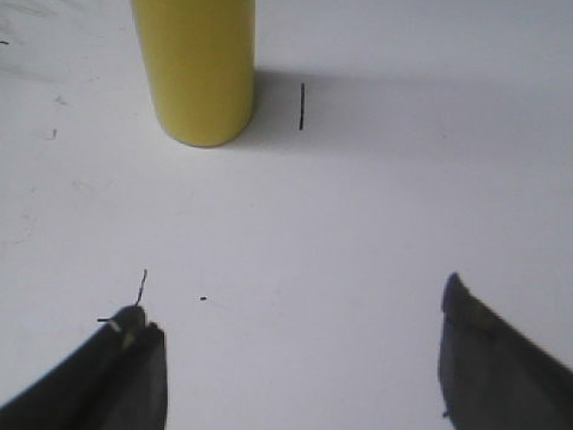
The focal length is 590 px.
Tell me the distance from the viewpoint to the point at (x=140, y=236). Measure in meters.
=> 0.339 meters
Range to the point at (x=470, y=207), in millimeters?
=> 362 millimeters
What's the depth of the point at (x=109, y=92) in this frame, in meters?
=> 0.382 meters
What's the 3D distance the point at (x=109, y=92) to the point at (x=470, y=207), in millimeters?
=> 240 millimeters
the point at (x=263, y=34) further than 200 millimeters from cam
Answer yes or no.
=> yes
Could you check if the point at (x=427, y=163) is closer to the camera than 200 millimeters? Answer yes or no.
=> no
